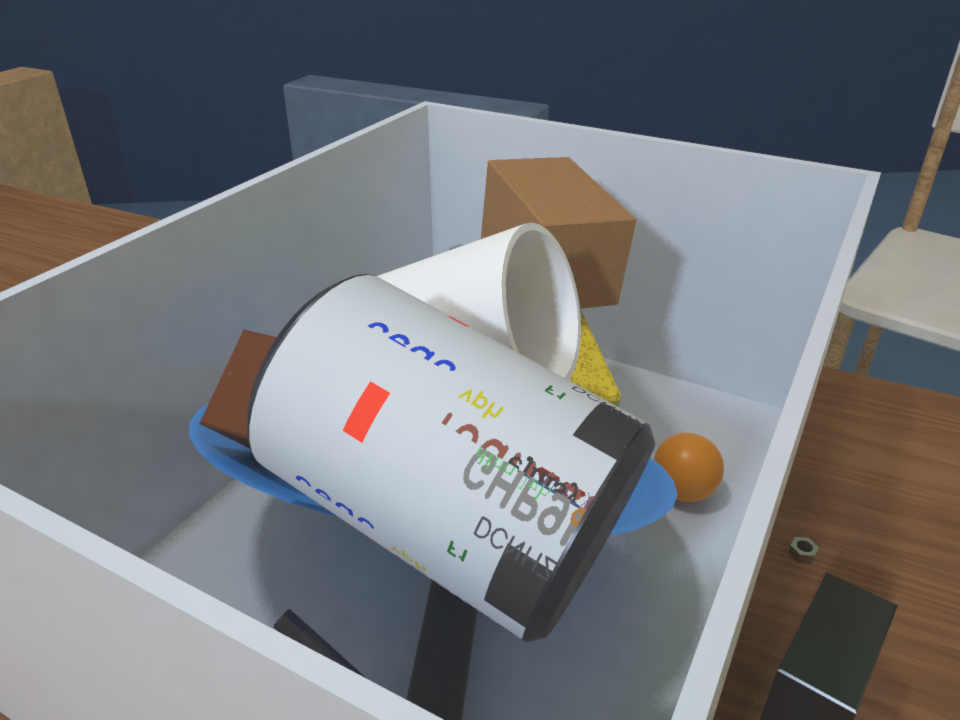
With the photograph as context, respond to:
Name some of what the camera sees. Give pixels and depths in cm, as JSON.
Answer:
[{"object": "can", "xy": [446, 448], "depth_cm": 20.7}, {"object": "box", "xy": [567, 216], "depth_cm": 37.5}]

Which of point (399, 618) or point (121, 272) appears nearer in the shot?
point (121, 272)

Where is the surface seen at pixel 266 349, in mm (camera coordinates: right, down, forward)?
(-89, -4, 320)

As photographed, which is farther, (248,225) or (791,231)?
(791,231)

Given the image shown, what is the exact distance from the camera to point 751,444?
0.490 m

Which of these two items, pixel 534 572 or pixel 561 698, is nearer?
pixel 534 572

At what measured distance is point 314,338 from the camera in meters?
0.224

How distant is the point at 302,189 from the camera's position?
0.447 m

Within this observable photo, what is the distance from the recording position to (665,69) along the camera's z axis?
284.1 centimetres

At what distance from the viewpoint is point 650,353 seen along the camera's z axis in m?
0.551

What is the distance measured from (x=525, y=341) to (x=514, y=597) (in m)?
0.160

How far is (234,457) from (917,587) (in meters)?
0.349

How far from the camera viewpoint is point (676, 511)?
44.0cm

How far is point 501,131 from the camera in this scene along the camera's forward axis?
52.1cm

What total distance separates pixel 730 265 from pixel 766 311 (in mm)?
38

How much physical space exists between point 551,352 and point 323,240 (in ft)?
0.666

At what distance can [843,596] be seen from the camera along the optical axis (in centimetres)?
32.6

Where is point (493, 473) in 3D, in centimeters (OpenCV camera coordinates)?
(0.4, 3.0, 20.3)
